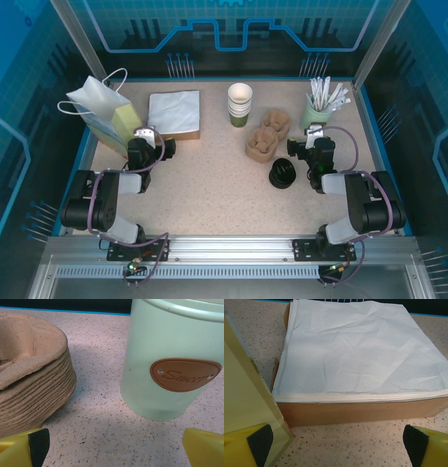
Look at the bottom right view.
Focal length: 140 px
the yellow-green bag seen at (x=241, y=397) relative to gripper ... Left by 4.9 centimeters; up by 3.6 centimeters; back by 1.1 centimeters.
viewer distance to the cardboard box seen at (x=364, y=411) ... 14.7 centimeters.
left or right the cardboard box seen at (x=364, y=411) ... Right.
